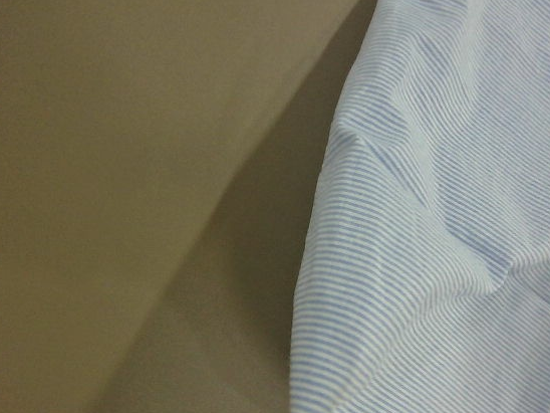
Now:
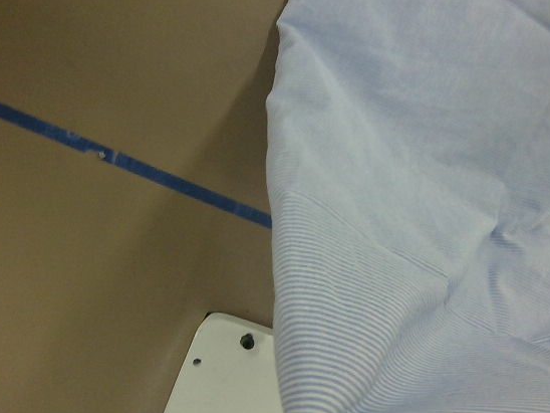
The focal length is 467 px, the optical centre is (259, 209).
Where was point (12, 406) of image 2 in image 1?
out of view
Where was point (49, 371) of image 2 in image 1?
out of view
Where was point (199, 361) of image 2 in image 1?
out of view
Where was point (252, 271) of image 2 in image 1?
out of view
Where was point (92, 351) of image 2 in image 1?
out of view
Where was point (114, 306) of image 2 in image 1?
out of view
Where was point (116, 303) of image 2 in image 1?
out of view
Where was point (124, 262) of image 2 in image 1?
out of view
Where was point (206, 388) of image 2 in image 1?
out of view
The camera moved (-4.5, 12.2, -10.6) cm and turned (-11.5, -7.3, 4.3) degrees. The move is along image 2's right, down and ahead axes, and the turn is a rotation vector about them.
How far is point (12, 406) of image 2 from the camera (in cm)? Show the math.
In image 1: out of view, so can't triangulate
Estimated depth: about 36.0 cm
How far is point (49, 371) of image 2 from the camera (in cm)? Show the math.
In image 1: out of view, so can't triangulate
Estimated depth: about 35.9 cm
